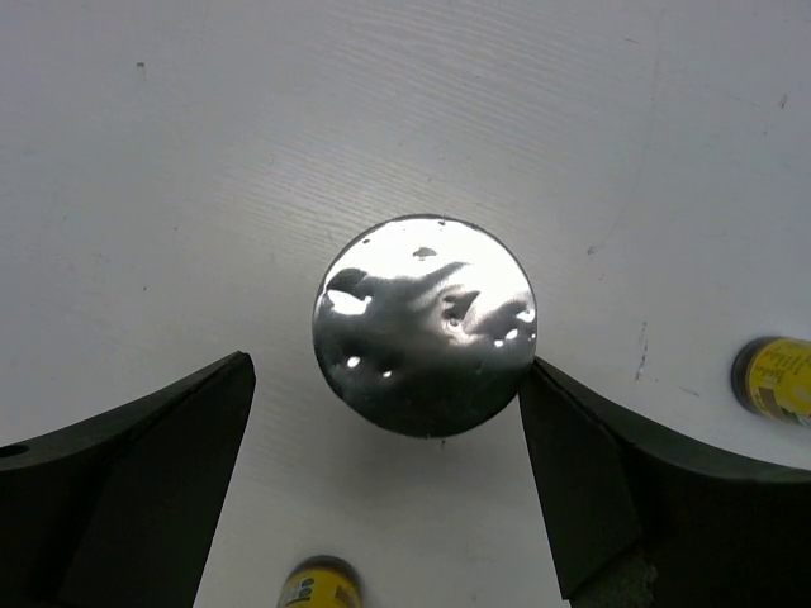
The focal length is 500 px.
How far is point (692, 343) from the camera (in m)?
0.273
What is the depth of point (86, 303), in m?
0.274
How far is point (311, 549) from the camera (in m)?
0.279
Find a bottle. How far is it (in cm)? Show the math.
Location: (773, 366)
Endpoints: (771, 337), (771, 417)
Apparent span = 417 − 337 = 80 px
Real span ≈ 4.2 cm
Depth = focal length × real span ÷ apparent span = 500 × 4.2 ÷ 80 = 26.2 cm
